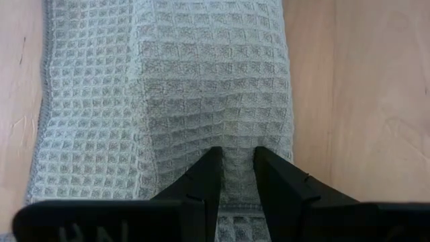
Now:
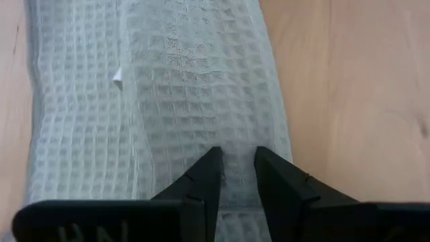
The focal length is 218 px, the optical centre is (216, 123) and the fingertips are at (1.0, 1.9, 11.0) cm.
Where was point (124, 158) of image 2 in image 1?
[125, 164]
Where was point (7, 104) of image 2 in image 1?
[11, 108]
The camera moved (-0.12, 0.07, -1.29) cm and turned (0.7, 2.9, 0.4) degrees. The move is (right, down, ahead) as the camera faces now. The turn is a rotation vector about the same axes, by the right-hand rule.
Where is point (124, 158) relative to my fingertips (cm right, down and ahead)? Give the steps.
Same point in image 1: (125, 164)
Lens distortion: small
With the camera's turn undone = (125, 164) rotated by (-0.7, -2.9, -0.4) degrees = (112, 168)
Disparity in x = 112 - 124 = -12 px
Pixels from centre = 112 - 216 = -104 px
Depth = (focal length * move right - pixels from centre * move ahead) / disparity = (218 * (-0.12) - (-104) * (-1.29)) / (-12) = (-26.16 - 134.16) / (-12) = -160.32 / (-12) = 13.4 cm
Right of the camera = (x - centre x) * depth / focal length = (124 - 216) * 13.4 / 218 = -5.7 cm
Down from the camera = (y - centre y) * depth / focal length = (158 - 123) * 13.4 / 218 = 2.2 cm
Offset = (right, down, depth) - fingertips = (-5.7, 2.2, 13.4) - (1.0, 1.9, 11.0) = (-6.7, 0.3, 2.4) cm
Would the fingertips close on that exact spot? no
